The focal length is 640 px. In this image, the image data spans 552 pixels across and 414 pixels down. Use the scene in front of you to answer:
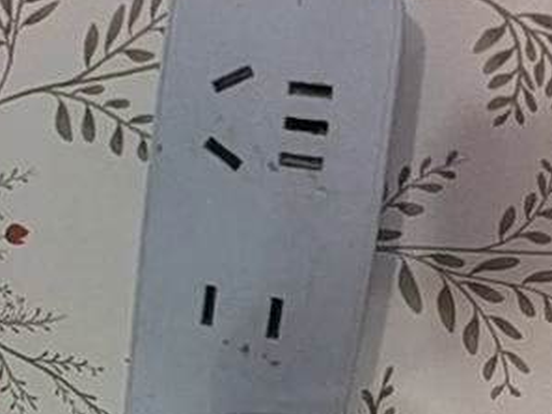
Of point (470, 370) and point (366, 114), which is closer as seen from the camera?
point (366, 114)

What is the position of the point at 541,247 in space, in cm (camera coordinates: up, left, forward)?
(-0.8, -5.7, 12.9)

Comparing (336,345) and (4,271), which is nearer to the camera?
(336,345)

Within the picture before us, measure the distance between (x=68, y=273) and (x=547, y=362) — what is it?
0.116 meters

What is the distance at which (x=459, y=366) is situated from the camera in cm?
13.4

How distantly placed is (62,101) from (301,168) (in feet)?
0.237

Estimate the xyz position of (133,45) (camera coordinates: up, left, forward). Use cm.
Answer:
(3.9, 3.3, 14.6)

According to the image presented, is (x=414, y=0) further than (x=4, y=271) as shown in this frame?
No

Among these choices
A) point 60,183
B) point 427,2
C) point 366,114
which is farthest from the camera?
point 60,183

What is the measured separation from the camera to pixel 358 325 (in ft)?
0.365

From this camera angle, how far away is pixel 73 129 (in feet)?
0.495

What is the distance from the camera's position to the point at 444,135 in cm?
13.2

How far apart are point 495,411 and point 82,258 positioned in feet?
0.344

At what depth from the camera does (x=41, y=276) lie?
0.156 meters

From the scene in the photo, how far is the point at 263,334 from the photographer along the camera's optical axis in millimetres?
115

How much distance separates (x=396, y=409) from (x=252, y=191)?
6.2cm

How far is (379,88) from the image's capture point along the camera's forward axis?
0.354 feet

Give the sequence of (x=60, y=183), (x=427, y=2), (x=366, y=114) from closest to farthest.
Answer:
(x=366, y=114), (x=427, y=2), (x=60, y=183)

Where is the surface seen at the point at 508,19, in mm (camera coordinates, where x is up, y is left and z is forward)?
(41, -50, 128)

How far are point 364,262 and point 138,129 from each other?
2.61 inches

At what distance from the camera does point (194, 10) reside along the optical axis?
0.375ft

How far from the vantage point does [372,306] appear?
0.452 ft

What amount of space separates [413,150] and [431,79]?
16 millimetres
